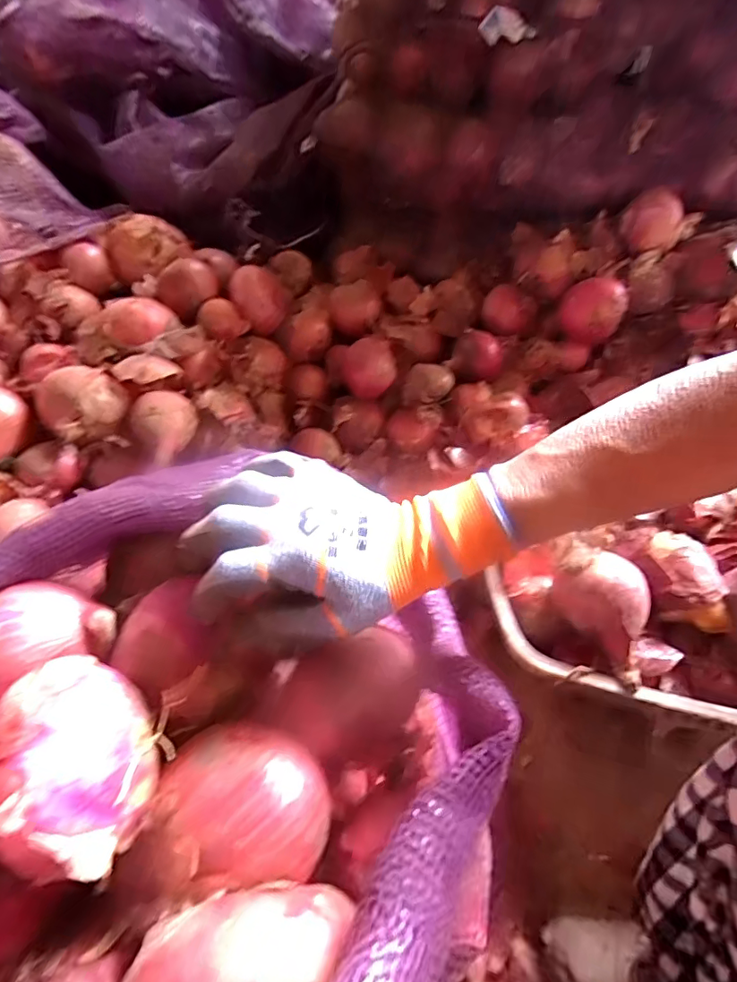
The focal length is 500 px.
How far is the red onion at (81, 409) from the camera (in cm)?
60.8
